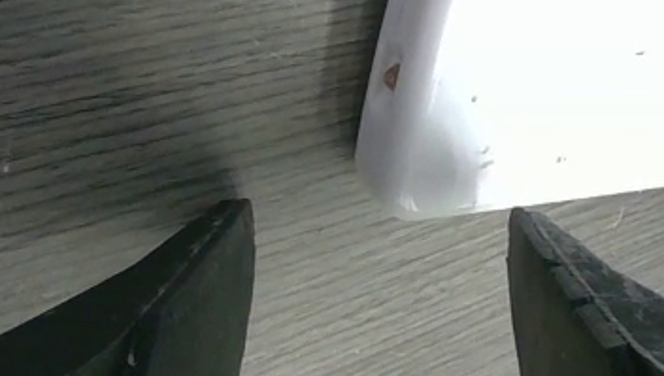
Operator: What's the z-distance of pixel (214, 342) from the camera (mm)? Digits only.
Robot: 117
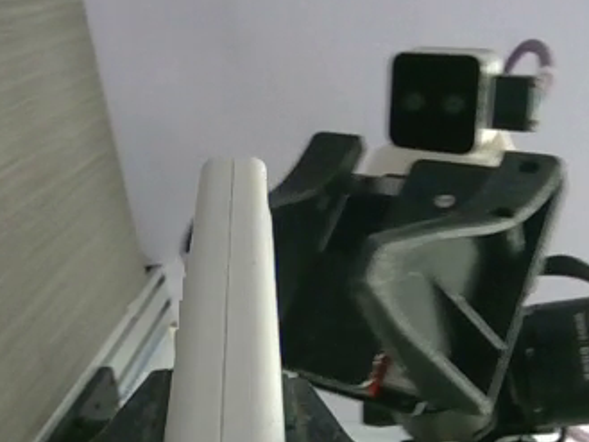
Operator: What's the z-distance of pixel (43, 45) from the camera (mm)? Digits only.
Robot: 643
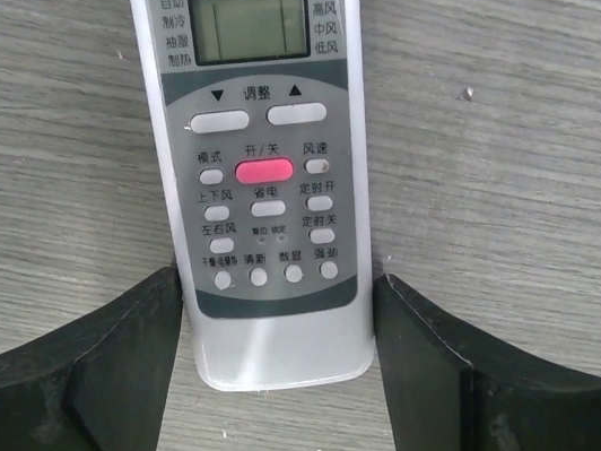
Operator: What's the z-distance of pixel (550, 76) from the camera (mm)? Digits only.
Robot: 138
